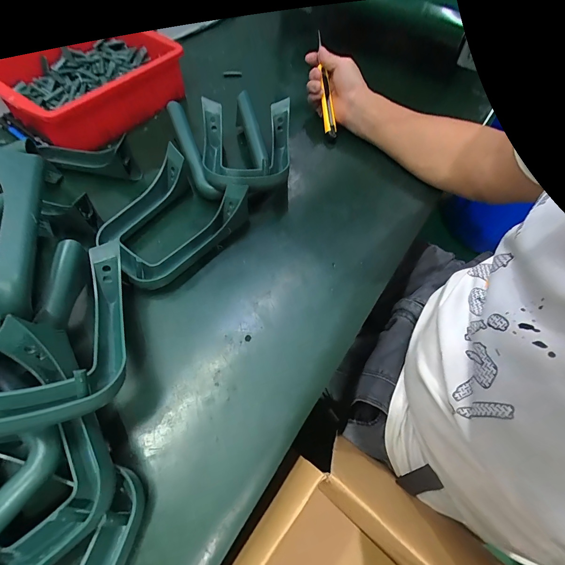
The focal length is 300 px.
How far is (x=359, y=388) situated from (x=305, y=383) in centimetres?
11.7

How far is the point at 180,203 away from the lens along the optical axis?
1.358ft

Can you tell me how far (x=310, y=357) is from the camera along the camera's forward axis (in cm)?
31.9

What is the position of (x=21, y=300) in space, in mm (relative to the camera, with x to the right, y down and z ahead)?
(-224, 16, 262)

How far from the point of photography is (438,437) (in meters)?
0.329

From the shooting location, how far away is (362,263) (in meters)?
0.377

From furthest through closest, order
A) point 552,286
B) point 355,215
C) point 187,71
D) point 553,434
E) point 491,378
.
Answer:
point 187,71
point 355,215
point 491,378
point 552,286
point 553,434

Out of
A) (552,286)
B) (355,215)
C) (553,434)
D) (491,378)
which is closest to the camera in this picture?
(553,434)

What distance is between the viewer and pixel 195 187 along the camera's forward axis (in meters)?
0.420

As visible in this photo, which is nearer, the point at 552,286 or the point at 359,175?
the point at 552,286

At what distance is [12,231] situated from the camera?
26.4cm

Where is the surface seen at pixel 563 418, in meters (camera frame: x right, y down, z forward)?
(0.155, 0.075, 0.167)

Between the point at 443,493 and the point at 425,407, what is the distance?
0.370 feet

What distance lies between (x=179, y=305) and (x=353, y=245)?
0.229m

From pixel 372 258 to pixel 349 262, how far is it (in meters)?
0.030

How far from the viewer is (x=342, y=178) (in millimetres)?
469

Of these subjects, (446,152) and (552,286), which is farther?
(446,152)

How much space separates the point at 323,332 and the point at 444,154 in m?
0.302

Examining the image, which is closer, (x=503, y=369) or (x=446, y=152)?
(x=503, y=369)

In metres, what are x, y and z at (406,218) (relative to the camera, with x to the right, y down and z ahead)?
(0.169, -0.087, 0.415)

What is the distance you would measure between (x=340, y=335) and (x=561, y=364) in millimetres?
186

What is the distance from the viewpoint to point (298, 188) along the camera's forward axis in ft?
1.450

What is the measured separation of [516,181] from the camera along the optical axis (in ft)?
1.203
